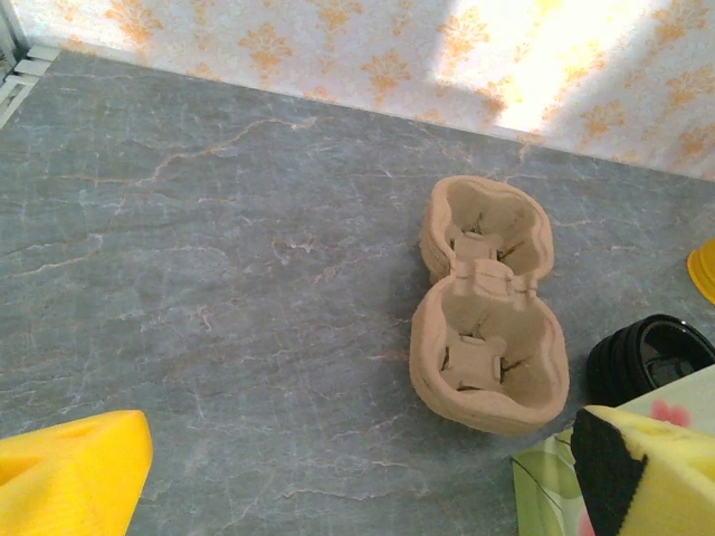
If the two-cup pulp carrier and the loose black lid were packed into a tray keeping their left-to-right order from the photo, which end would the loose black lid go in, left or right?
right

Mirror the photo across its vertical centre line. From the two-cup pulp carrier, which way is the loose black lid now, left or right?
left

